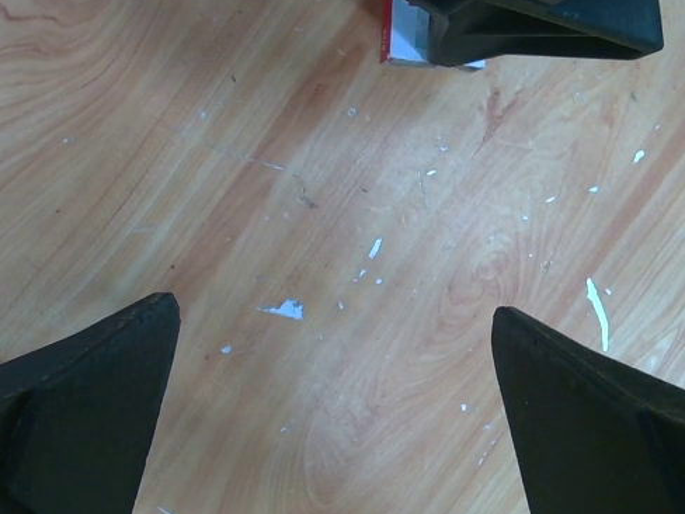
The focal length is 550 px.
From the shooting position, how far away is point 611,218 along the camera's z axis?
24.1 cm

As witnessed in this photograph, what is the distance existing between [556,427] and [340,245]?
126mm

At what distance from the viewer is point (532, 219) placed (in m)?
0.233

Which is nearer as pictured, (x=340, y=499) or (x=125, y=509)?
(x=125, y=509)

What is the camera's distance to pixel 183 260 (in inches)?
8.10

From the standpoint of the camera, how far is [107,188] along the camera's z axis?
198mm

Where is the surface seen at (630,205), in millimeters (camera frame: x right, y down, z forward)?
(127, -23, 242)

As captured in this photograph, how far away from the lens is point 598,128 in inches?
9.26

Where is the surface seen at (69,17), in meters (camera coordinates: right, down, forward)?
(-0.097, -0.085, 0.189)

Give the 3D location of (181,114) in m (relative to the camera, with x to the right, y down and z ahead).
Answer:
(-0.060, -0.053, 0.201)

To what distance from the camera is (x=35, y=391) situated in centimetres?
8.3

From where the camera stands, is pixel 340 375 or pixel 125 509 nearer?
pixel 125 509

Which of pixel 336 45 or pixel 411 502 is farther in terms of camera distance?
pixel 411 502

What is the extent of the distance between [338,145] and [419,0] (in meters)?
0.098

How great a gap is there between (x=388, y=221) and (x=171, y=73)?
0.099 m

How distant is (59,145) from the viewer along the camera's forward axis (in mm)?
193

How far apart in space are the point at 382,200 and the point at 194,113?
79 mm

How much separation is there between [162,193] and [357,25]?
0.323ft

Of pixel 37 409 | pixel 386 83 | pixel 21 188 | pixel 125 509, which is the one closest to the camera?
pixel 37 409

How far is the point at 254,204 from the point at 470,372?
0.115 meters

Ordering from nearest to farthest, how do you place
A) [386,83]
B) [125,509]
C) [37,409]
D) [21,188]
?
[37,409], [125,509], [21,188], [386,83]

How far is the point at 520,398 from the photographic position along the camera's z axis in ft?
0.414

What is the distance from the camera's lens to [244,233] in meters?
0.210
